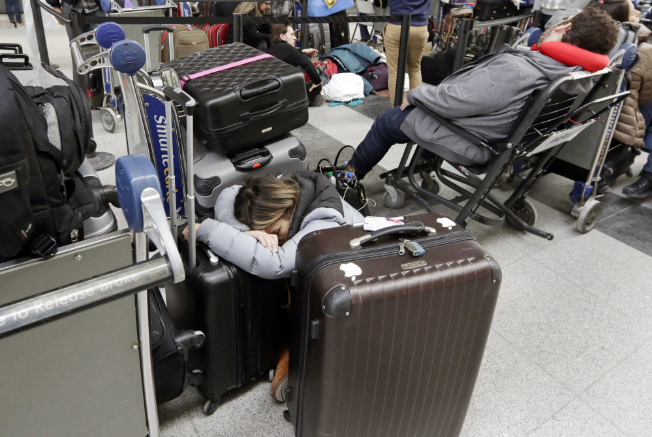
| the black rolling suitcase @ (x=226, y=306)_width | 0.3 meters |
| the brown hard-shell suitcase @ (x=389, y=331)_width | 0.6 meters |
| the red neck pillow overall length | 0.3 meters |
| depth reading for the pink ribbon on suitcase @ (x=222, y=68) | 2.6 meters |
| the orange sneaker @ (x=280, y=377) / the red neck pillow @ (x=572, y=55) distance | 1.6 meters |
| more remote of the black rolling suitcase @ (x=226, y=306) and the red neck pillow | the red neck pillow |
